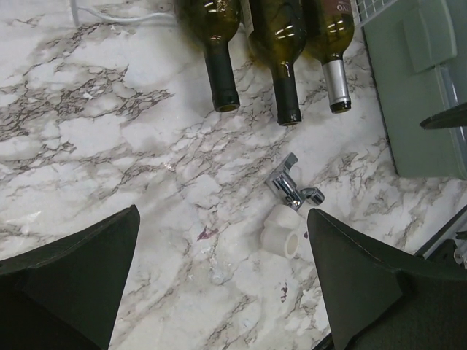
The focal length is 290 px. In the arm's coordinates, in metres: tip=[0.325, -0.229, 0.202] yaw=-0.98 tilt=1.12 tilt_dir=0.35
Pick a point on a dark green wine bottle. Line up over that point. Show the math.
Dark green wine bottle: at (328, 17)
Where the gripper would land: (155, 223)
Gap right in the image ≈ 0.195 m
Gap up in the image ≈ 0.267 m
Image right, in the arm's axes = (cos(yaw), sin(yaw)) = (cos(-0.98), sin(-0.98)) = (0.557, -0.830)
Image up, in the arm's axes = (-sin(yaw), cos(yaw)) = (0.830, 0.557)
Move = gap right · image right + gap up · image up = 0.195 · (0.557, -0.830) + 0.267 · (0.830, 0.557) = (0.330, -0.013) m
Target = tip + move = (0.325, -0.229) + (0.330, -0.013) = (0.655, -0.242) m
Distance to move = √(0.330² + (-0.013)²) = 0.330 m
Lined up already (within 0.02 m)? 0.330 ≥ 0.02, so no
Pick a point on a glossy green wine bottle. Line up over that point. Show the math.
Glossy green wine bottle: at (211, 21)
Where the gripper would land: (155, 223)
Gap right in the image ≈ 0.035 m
Gap up in the image ≈ 0.212 m
Image right, in the arm's axes = (cos(yaw), sin(yaw)) = (cos(-0.98), sin(-0.98)) = (0.557, -0.830)
Image up, in the arm's axes = (-sin(yaw), cos(yaw)) = (0.830, 0.557)
Move = gap right · image right + gap up · image up = 0.035 · (0.557, -0.830) + 0.212 · (0.830, 0.557) = (0.195, 0.089) m
Target = tip + move = (0.325, -0.229) + (0.195, 0.089) = (0.520, -0.140) m
Distance to move = √(0.195² + 0.089²) = 0.214 m
Lined up already (within 0.02 m)? 0.214 ≥ 0.02, so no
